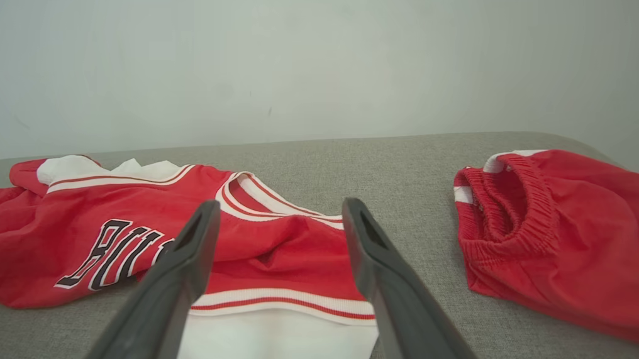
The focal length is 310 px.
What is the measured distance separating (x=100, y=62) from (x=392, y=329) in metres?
0.658

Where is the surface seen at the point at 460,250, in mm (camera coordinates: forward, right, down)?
(231, 101, 51)

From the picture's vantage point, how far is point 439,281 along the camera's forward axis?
0.693 feet

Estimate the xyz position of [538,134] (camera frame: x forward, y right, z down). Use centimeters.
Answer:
(40.1, 27.1, -5.6)

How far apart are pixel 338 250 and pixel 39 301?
8.85 inches

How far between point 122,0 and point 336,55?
361 mm

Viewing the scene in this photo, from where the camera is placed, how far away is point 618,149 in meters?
0.544

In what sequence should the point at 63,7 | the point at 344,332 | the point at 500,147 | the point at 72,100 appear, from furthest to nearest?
the point at 72,100
the point at 63,7
the point at 500,147
the point at 344,332

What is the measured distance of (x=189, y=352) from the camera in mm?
177

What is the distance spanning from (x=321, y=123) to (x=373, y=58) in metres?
0.137

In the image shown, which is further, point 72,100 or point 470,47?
point 72,100

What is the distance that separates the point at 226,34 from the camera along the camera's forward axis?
0.484m

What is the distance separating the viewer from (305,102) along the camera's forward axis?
0.538 metres

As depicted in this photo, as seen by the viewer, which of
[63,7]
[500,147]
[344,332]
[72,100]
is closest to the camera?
[344,332]

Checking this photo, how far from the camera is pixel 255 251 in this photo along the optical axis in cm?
21.0

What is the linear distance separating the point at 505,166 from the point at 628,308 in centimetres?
10.6

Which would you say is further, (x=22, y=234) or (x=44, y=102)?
(x=44, y=102)

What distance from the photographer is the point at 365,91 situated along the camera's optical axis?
0.523m

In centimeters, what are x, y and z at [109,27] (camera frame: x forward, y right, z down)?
(48.4, -36.0, -26.1)

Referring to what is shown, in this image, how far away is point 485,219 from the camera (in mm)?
228

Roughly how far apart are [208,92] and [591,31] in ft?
1.960

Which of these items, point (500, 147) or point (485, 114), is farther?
point (485, 114)

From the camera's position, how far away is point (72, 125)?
0.585 metres
